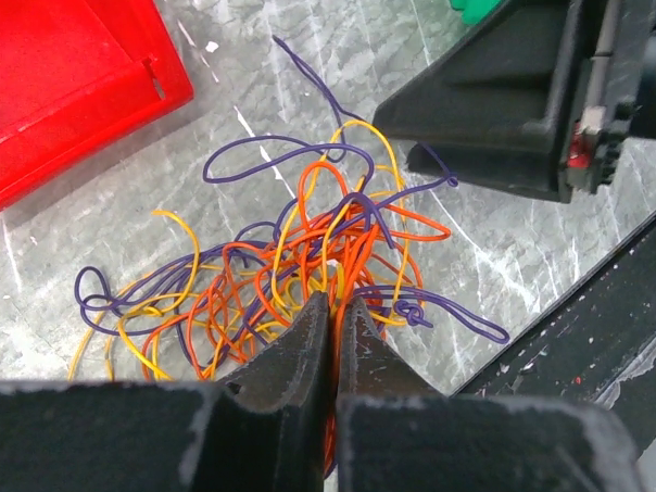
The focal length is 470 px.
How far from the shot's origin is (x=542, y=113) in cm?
17.1

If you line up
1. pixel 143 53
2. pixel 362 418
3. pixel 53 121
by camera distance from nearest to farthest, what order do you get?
pixel 362 418
pixel 53 121
pixel 143 53

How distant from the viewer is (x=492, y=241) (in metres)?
0.31

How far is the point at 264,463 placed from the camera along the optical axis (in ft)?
0.17

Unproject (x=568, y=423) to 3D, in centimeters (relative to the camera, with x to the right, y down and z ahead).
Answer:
(1.7, 1.2, 3.1)

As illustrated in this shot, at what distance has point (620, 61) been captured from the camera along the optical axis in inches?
6.12

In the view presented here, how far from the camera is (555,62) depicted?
0.17 meters

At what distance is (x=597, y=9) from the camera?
164 mm

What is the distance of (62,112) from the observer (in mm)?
212

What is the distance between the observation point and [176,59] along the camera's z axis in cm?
22.6

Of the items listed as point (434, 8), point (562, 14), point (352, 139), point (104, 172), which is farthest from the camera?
point (434, 8)

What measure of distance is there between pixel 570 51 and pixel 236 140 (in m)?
0.18

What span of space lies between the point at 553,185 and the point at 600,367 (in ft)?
0.59

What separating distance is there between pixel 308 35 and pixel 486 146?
163mm

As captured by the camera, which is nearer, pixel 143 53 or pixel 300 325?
pixel 300 325

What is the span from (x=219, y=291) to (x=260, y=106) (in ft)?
0.36

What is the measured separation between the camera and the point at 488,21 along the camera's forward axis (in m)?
0.19

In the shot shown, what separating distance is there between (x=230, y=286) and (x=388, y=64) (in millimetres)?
175

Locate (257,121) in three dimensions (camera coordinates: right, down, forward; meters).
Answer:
(-0.041, -0.073, 0.279)

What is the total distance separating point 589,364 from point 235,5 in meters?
0.33

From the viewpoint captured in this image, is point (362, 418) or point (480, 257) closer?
point (362, 418)

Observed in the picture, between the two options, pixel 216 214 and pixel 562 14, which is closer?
pixel 562 14

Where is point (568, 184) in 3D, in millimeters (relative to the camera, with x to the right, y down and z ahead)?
(106, -27, 199)
